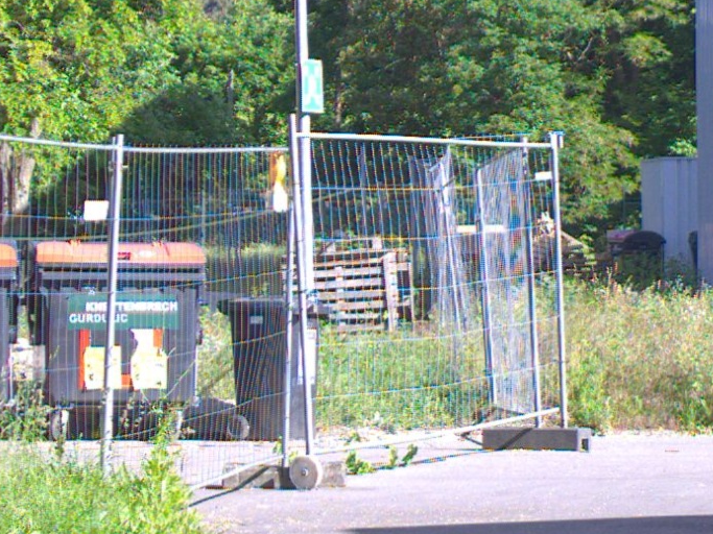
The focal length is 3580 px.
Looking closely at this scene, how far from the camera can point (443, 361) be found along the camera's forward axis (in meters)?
29.2

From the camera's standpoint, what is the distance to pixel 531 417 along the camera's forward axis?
26858mm

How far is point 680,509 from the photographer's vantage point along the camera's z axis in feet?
61.7

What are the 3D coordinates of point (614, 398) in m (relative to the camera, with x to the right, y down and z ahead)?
(1.95, 0.99, 27.01)

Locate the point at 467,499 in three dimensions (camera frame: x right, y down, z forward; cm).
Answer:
(62, 128, 1989)

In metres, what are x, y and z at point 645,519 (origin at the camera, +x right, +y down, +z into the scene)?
(1.48, 1.29, 18.36)

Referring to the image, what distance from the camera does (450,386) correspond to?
2765 cm

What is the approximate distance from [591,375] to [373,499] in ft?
24.5

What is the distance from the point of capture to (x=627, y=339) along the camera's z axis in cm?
2768

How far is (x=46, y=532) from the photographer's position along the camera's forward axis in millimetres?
14666

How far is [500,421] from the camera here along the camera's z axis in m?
26.9

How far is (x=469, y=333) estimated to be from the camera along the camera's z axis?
33246 mm

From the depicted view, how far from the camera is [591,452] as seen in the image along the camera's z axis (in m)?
23.4
